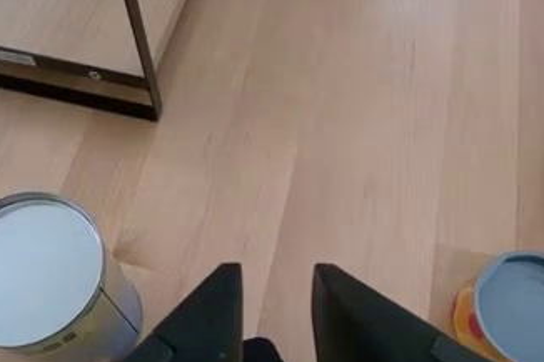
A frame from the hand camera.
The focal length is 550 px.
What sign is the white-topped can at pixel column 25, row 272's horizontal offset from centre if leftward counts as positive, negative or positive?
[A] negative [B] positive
[B] positive
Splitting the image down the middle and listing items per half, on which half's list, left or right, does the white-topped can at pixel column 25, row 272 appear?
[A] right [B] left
[B] left
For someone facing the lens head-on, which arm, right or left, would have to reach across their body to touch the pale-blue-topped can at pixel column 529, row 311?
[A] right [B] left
[A] right
